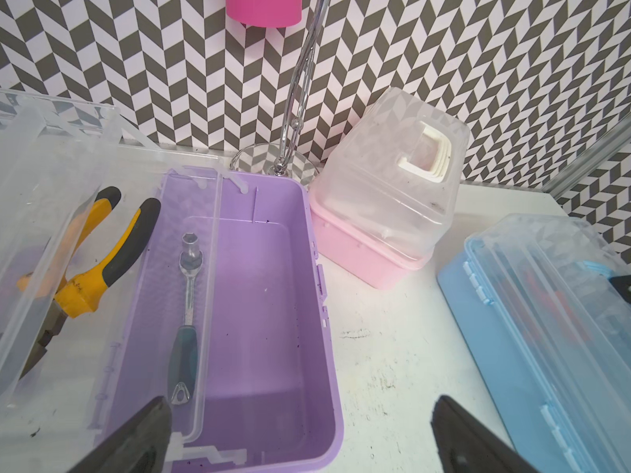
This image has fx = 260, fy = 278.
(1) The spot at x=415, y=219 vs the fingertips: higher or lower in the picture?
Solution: Higher
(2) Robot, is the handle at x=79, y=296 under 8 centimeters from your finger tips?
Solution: No
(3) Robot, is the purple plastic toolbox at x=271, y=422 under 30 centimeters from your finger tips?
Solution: Yes
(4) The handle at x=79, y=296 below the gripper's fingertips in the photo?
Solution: No
